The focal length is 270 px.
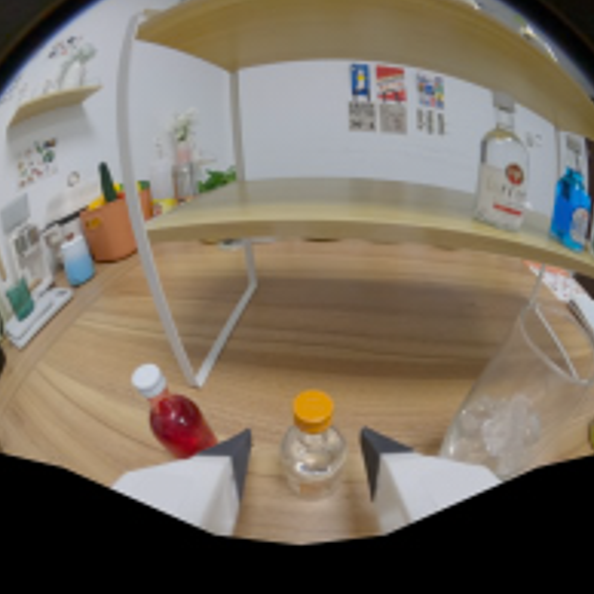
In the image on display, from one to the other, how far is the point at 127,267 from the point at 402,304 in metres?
0.556

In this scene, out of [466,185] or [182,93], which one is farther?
[466,185]

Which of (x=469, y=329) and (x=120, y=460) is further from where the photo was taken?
(x=469, y=329)

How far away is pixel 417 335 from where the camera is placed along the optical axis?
288 millimetres

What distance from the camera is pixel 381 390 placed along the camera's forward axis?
227 mm

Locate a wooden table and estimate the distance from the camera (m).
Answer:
[341, 329], 0.307 m

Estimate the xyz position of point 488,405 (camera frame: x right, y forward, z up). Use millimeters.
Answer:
(93, 97, -52)

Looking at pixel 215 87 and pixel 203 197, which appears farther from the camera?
pixel 215 87

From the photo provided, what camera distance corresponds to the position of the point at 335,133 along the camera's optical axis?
1.606m

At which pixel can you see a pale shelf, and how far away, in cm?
(372,218), 13.3 cm

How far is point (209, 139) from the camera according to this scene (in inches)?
60.59

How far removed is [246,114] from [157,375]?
206.0 centimetres

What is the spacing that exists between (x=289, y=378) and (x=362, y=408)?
0.249 feet

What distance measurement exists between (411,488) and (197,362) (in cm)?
25.0

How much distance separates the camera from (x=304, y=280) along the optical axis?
1.350 ft

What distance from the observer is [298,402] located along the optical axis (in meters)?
0.111

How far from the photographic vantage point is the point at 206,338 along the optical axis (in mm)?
302

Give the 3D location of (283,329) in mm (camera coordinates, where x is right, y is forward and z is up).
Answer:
(-16, 312, -38)

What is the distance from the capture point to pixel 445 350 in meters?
0.262
